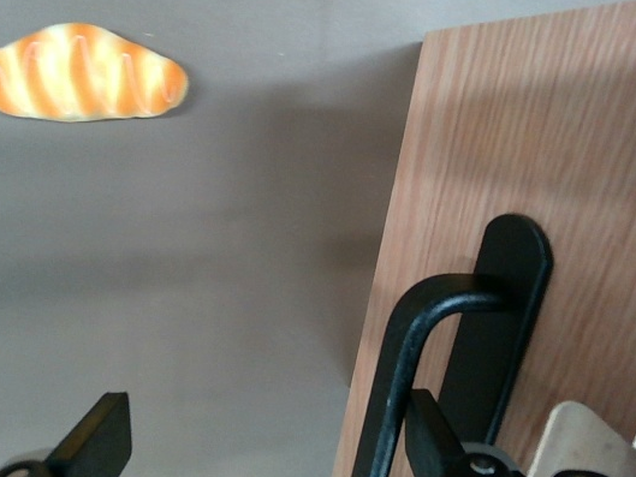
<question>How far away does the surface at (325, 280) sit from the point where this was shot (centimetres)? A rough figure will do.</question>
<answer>Approximately 42 cm</answer>
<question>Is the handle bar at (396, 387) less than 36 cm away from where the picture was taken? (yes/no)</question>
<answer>Yes</answer>
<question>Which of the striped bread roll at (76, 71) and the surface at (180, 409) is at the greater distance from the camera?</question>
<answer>The surface at (180, 409)</answer>
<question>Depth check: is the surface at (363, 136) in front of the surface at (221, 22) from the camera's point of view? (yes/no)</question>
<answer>No</answer>
